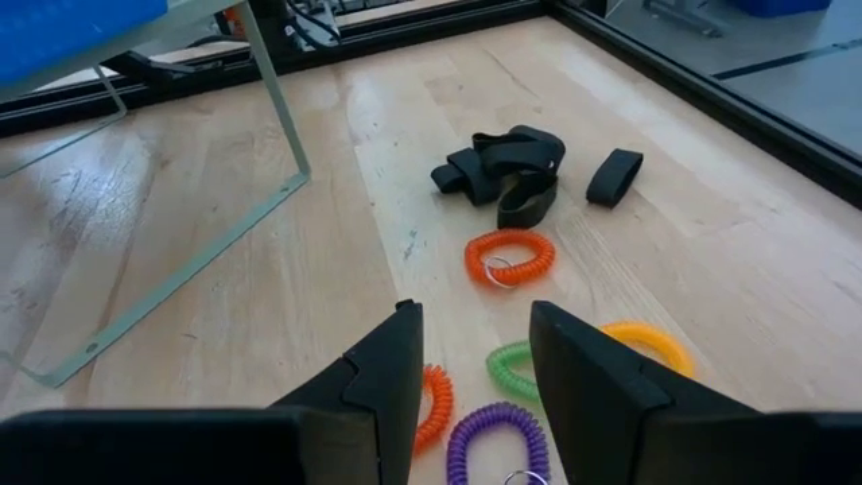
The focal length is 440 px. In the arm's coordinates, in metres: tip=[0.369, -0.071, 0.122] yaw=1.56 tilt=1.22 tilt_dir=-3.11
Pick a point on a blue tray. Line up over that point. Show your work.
Blue tray: pixel (49, 27)
Going straight down, the gripper lands: below the picture
Gap right in the picture ≈ -0.171 m
Gap up in the picture ≈ 0.133 m
Picture right, in the arm's axes = (cos(yaw), sin(yaw)) = (cos(1.56), sin(1.56)) = (0.011, 1.000)
Picture up, in the arm's axes = (-sin(yaw), cos(yaw)) = (-1.000, 0.011)
Move = gap right · picture right + gap up · picture up = -0.171 · (0.011, 1.000) + 0.133 · (-1.000, 0.011) = (-0.135, -0.170) m
Goal = tip + move = (0.369, -0.071) + (-0.135, -0.170) = (0.234, -0.241) m
Length of the move = √((-0.135)² + (-0.170)²) = 0.217 m
Already lined up (within 0.02 m)? 0.217 ≥ 0.02, so no
